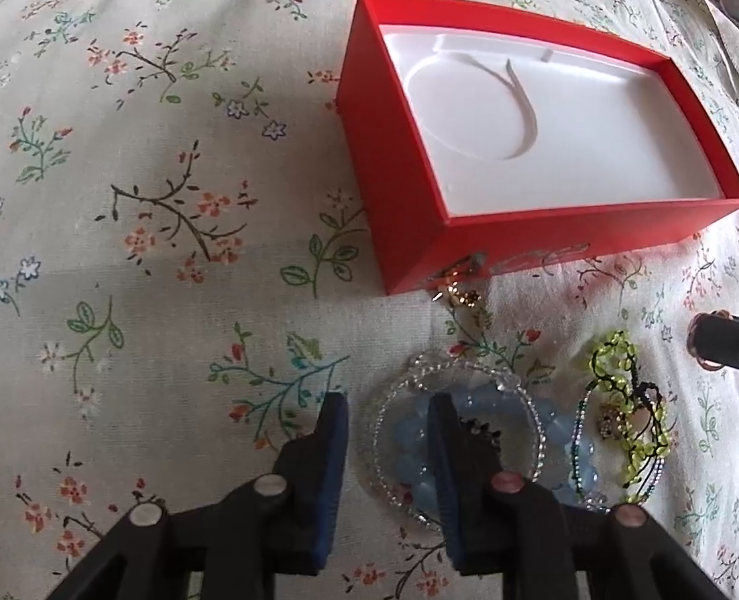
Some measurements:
Q: Tell me by how much the spot at [266, 326] is farther from the camera than the spot at [312, 551]. Report lengths in meters.
A: 0.069 m
Q: Report the point-to-point distance between the spot at [147, 238] and the spot at [266, 326]. Report lengths in meters.
A: 0.052 m
Q: Which sits closer to the camera, the spot at [721, 287] or the spot at [621, 313], in this frame?
A: the spot at [621, 313]
Q: The spot at [435, 47] — depth? Report lengths in meters.
A: 0.131 m
Q: The spot at [88, 129] — depth? Report lengths in meters.
A: 0.130 m
Q: Depth to the spot at [147, 238], please. Report lengths in meters.
A: 0.125 m
